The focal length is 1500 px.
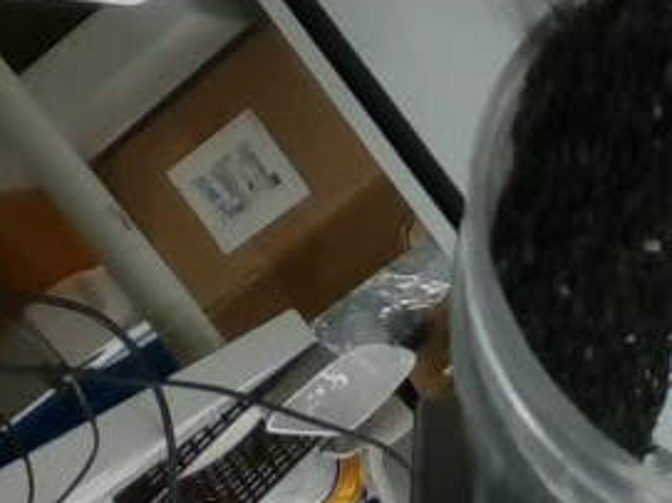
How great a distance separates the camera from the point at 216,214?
4.586ft

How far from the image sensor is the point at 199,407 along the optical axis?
1.018 metres

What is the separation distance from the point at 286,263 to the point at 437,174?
0.437 metres

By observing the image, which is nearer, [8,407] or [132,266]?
[132,266]

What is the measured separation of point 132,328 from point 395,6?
14.53 inches

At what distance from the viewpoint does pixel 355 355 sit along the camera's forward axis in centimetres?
158.6

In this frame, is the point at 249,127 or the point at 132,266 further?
the point at 249,127

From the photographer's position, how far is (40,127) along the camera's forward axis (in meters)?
1.204

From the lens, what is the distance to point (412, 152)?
3.143 ft

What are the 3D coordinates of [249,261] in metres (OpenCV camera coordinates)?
(-0.079, 0.009, 1.387)

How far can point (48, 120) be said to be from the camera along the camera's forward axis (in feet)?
4.022

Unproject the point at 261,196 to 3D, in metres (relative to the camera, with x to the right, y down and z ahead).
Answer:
(-0.068, -0.050, 1.379)

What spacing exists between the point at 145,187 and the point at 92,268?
139 millimetres

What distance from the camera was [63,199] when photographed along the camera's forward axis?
3.912 ft

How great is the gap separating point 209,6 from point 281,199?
0.190m

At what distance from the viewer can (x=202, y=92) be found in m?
1.394
